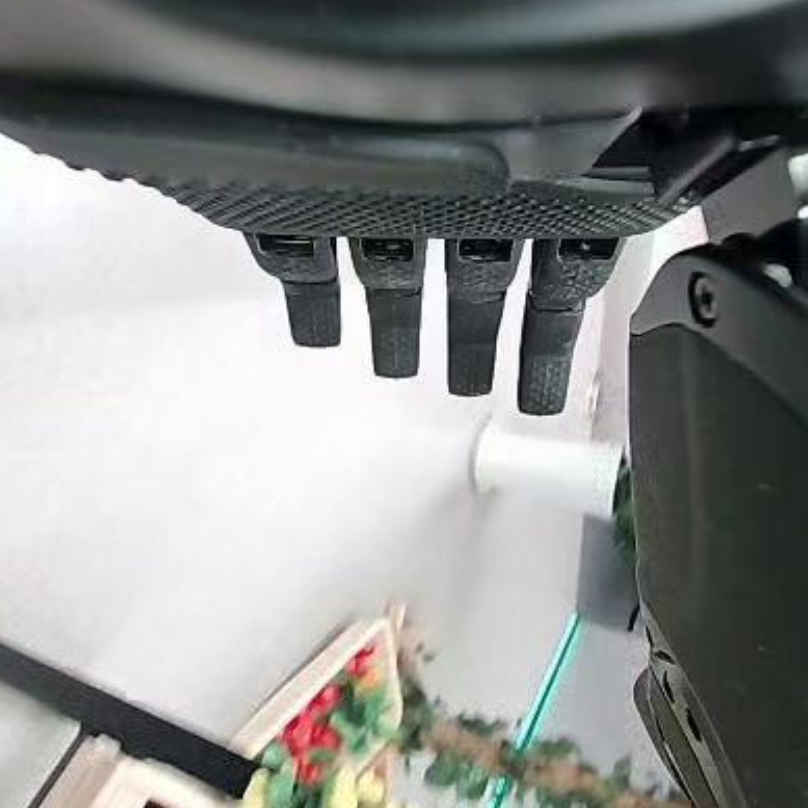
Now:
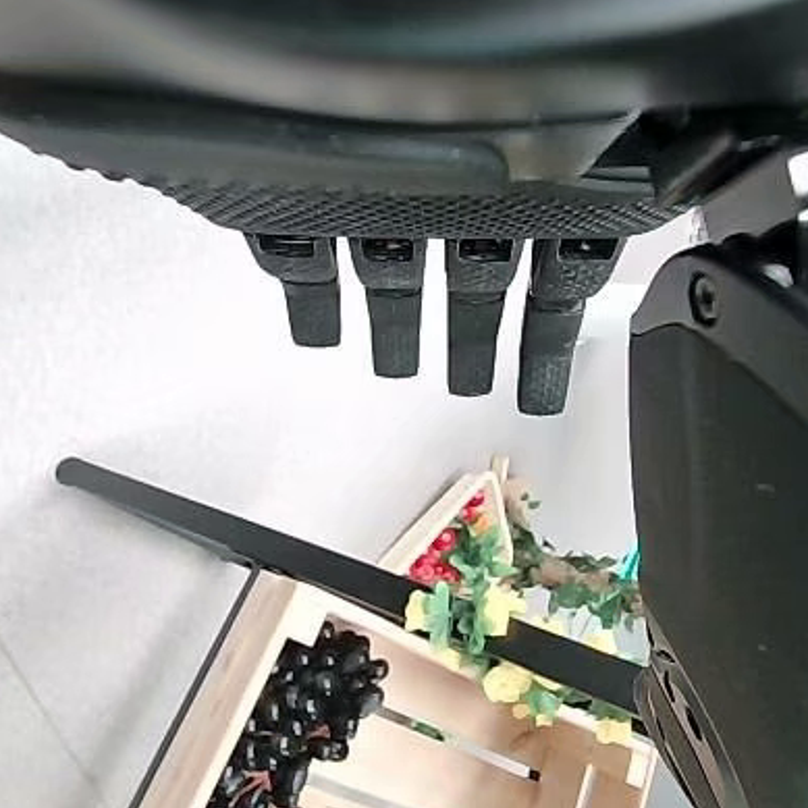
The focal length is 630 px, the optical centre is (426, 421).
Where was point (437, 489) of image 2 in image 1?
[323, 638]
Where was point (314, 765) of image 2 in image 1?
out of view
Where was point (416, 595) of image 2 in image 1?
[257, 778]
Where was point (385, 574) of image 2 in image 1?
[224, 751]
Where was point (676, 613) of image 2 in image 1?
on the gripper
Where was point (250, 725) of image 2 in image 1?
out of view
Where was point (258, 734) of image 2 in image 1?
out of view
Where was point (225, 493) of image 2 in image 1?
[75, 636]
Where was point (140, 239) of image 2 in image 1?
[23, 362]
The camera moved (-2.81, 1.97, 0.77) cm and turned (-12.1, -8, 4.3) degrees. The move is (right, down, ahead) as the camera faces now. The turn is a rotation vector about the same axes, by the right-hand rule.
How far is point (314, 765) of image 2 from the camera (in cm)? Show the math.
Match in image 1: out of view, so can't triangulate
Estimated depth ≈ 52.3 cm
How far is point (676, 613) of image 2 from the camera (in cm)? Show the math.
Match in image 1: it moves with the camera, so can't triangulate
Estimated depth ≈ 8.5 cm
